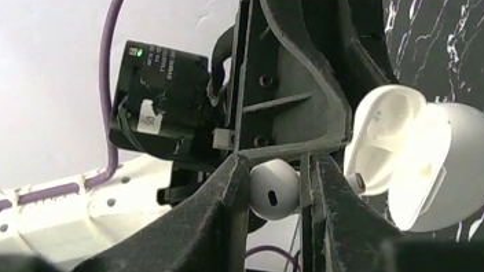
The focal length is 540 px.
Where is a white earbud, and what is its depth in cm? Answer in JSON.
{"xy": [272, 179], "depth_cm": 14.8}
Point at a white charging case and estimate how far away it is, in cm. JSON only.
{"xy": [429, 154], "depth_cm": 17.2}
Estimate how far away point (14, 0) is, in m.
0.67
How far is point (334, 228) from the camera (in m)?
0.09
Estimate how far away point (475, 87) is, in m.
0.44
